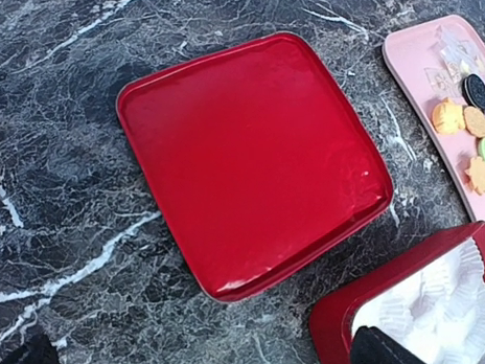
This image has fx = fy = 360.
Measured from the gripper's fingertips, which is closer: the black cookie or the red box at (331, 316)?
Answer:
The red box
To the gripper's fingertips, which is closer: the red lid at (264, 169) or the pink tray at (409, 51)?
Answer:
The red lid
